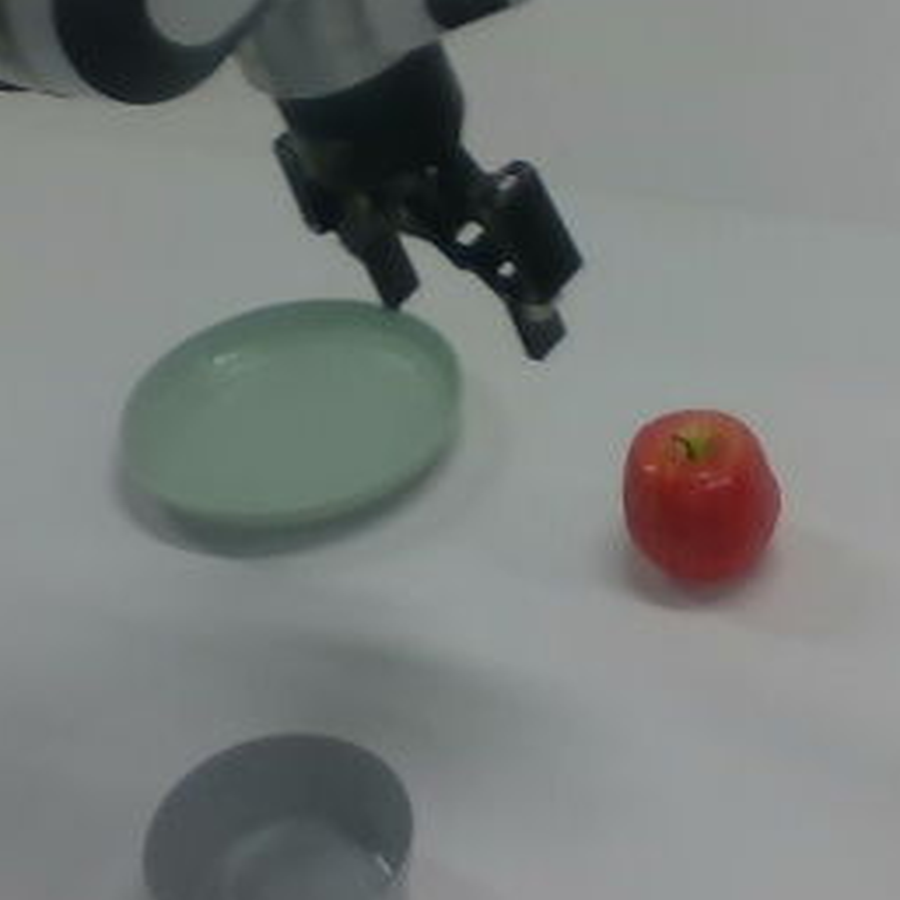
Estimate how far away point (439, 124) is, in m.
0.87
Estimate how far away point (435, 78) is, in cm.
86.9
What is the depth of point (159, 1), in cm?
73.4
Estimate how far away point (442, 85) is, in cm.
87.3
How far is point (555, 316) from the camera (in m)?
0.92
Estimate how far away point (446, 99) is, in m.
0.88
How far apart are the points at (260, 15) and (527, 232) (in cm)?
14.7
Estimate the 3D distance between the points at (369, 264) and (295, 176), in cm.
5.5
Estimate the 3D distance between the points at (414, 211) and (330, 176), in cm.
4.2
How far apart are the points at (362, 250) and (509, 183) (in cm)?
13.1
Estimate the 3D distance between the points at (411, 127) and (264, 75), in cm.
6.5
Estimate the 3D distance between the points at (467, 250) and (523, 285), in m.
0.03
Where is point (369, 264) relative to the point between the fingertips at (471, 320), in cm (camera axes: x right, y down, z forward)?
-4.6, -2.6, 1.0
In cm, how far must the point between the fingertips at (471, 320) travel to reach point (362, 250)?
6.0
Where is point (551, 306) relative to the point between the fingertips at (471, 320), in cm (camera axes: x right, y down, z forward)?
3.0, -0.7, -5.4
